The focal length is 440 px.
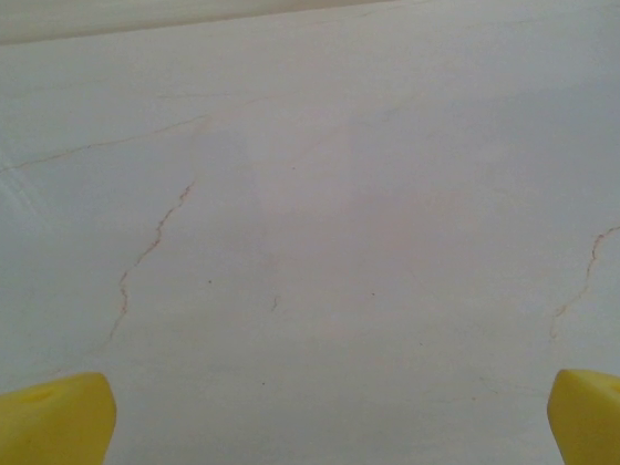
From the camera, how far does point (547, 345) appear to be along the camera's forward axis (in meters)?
0.165

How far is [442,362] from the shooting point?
0.165 meters

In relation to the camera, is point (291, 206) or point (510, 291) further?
point (291, 206)

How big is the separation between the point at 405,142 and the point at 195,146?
12.8cm

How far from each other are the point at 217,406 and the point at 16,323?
0.105 meters

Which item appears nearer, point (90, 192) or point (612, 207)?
point (612, 207)

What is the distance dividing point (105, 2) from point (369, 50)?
242 mm

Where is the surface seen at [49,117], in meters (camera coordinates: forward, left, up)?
(0.308, 0.183, 0.080)

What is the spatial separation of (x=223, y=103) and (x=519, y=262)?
21.4 centimetres

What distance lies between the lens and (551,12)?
349 millimetres

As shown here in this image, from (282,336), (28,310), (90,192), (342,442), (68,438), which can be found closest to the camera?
(68,438)

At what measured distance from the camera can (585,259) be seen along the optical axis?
189 millimetres

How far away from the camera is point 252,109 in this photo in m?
0.293

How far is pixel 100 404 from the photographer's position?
0.301ft

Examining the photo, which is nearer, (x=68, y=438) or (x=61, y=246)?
(x=68, y=438)

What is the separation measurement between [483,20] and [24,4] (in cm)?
39.3

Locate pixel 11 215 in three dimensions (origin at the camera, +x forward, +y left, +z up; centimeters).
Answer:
(24.4, 16.6, 0.9)

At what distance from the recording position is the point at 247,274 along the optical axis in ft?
0.662

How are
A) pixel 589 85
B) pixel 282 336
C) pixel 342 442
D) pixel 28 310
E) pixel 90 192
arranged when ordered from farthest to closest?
pixel 589 85 > pixel 90 192 > pixel 28 310 > pixel 282 336 > pixel 342 442

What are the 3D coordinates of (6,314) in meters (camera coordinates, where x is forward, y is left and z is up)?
(0.199, 0.137, -0.037)

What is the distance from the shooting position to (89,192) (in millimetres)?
251

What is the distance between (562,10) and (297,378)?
1.210 ft

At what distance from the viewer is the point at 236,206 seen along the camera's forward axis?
0.232 meters
